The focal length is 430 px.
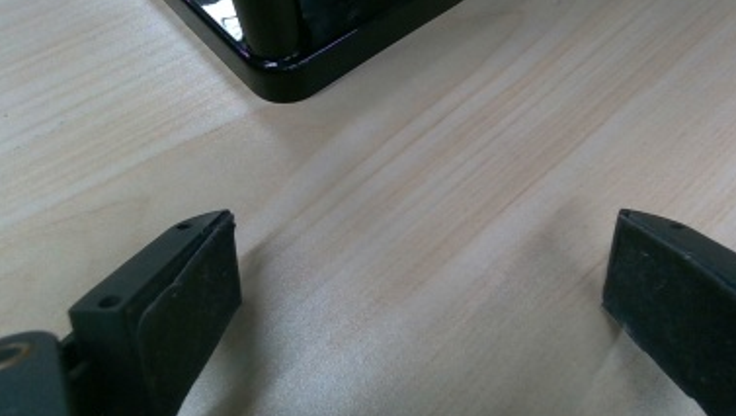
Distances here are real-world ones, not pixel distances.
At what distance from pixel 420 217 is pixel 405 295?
0.069 ft

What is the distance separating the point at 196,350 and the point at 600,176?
107 millimetres

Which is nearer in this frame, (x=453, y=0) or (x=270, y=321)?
(x=270, y=321)

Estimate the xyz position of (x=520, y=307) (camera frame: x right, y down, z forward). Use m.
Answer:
(0.036, 0.023, 0.099)

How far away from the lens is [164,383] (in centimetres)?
6.4

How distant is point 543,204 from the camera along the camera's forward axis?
0.110 metres

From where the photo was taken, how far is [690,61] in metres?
0.132

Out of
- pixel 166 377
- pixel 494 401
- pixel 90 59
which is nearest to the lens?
pixel 166 377

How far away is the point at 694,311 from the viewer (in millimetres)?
66

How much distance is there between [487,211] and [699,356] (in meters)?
0.054

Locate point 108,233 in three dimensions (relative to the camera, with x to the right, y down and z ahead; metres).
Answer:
(-0.066, 0.006, 0.110)

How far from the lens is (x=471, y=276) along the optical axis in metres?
0.102

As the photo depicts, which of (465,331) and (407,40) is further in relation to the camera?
(407,40)

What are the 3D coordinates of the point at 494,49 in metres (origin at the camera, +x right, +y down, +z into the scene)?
(0.041, -0.051, 0.135)

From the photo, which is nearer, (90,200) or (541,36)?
(90,200)

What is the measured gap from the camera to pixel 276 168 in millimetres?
117

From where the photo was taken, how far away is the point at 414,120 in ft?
0.406

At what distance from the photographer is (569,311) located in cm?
9.8

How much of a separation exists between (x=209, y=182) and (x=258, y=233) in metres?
0.021

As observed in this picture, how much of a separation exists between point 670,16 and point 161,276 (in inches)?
6.83

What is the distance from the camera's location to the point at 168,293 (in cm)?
6.5

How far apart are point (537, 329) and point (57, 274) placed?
116 millimetres

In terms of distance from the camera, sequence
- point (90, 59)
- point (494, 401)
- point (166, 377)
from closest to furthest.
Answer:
point (166, 377) < point (494, 401) < point (90, 59)
